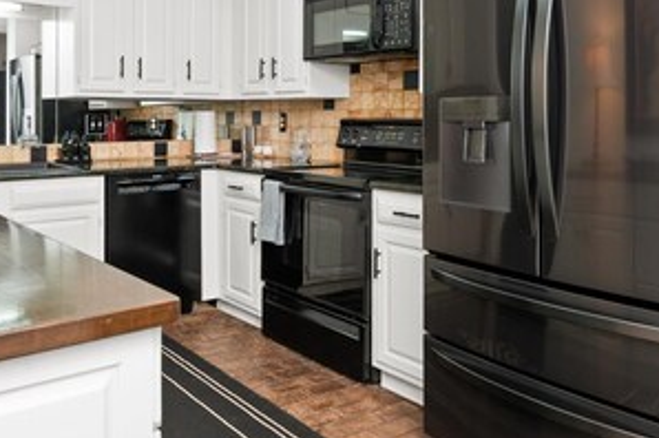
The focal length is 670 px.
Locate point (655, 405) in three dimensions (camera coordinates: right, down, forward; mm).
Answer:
(814, 471, 1936)

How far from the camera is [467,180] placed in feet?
7.52

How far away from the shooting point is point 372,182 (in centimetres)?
296

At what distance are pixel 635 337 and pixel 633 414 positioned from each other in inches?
8.4

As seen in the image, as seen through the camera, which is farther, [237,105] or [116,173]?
[237,105]

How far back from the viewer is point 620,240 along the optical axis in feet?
6.32

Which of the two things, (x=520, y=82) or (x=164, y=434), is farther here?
(x=164, y=434)

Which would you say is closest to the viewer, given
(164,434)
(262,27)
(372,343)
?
(164,434)

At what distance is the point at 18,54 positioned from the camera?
151 inches

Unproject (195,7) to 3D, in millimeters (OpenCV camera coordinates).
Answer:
(-875, -1372, 4203)

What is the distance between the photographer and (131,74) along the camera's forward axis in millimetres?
3950

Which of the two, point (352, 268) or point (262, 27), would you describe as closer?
point (352, 268)

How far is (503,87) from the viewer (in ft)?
7.06

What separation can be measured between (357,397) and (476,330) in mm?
864

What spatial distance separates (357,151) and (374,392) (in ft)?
4.43

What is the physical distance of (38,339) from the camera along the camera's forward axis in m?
0.90

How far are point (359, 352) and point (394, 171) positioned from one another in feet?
2.98

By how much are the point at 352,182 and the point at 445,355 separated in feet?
2.93

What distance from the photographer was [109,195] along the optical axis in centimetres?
359

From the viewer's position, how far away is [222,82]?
4355 millimetres

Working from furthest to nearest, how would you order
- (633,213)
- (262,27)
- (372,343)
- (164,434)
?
(262,27), (372,343), (164,434), (633,213)

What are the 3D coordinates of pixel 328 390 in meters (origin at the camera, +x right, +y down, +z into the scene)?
(-0.03, 0.75, 3.06)

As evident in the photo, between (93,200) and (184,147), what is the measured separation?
117 centimetres
